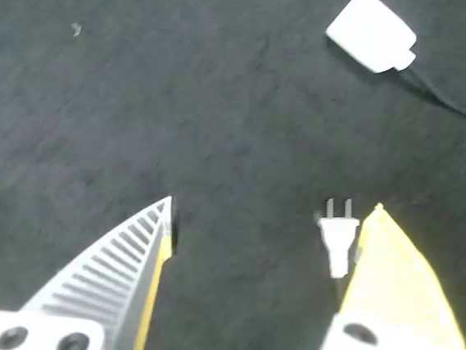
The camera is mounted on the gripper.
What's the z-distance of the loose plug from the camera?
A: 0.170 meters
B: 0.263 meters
B
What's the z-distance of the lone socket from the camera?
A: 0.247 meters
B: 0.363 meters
A
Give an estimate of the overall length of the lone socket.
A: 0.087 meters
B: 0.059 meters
B
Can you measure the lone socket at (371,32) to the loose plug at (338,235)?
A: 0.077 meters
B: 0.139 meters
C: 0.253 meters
B
